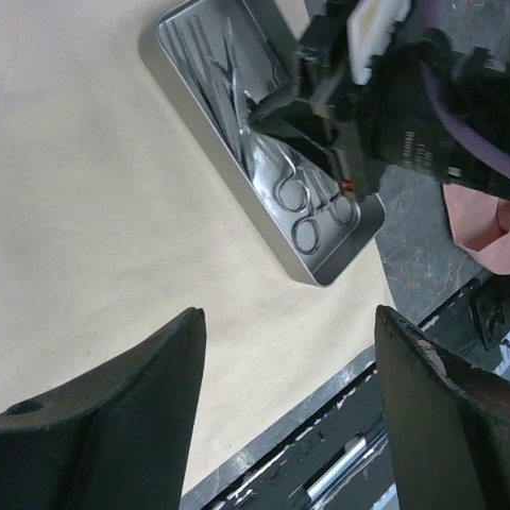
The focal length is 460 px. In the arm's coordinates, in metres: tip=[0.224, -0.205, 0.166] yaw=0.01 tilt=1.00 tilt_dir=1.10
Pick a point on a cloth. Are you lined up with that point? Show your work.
Cloth: at (44, 223)
Spot straight below the gripper: (138, 280)
Error right in the picture ~ -0.050 m
Error up in the picture ~ 0.033 m
Picture right, in the arm's axes = (cos(yaw), sin(yaw)) = (cos(0.01), sin(0.01)) = (1.000, 0.010)
Picture up, in the arm's axes = (-sin(yaw), cos(yaw)) = (-0.010, 1.000)
Move = error right * picture right + error up * picture up = -0.050 * (1.000, 0.010) + 0.033 * (-0.010, 1.000) = (-0.050, 0.033) m
New position = tip + move = (0.224, -0.205) + (-0.050, 0.033) = (0.174, -0.172) m
Length of the move = sqrt((-0.050)**2 + 0.033**2) = 0.060 m
Lined up (within 0.02 m)? 0.060 >= 0.02, so no
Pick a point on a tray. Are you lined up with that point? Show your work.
Tray: at (219, 39)
Spot straight below the gripper: (138, 280)
Error right in the picture ~ 0.053 m
Error up in the picture ~ 0.152 m
Picture right, in the arm's axes = (cos(yaw), sin(yaw)) = (cos(0.01), sin(0.01)) = (1.000, 0.010)
Picture up, in the arm's axes = (-sin(yaw), cos(yaw)) = (-0.010, 1.000)
Move = error right * picture right + error up * picture up = 0.053 * (1.000, 0.010) + 0.152 * (-0.010, 1.000) = (0.051, 0.153) m
New position = tip + move = (0.224, -0.205) + (0.051, 0.153) = (0.275, -0.052) m
Length of the move = sqrt(0.051**2 + 0.153**2) = 0.161 m
Lined up (within 0.02 m)? 0.161 >= 0.02, so no
